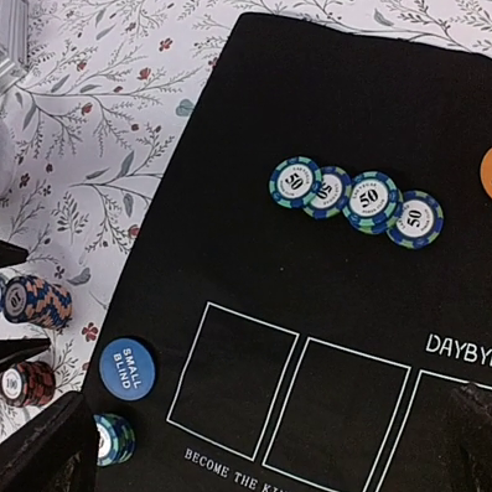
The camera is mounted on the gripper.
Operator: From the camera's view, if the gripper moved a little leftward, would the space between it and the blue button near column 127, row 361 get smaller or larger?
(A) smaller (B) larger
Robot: A
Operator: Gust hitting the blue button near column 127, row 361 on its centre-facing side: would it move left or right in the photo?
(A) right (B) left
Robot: B
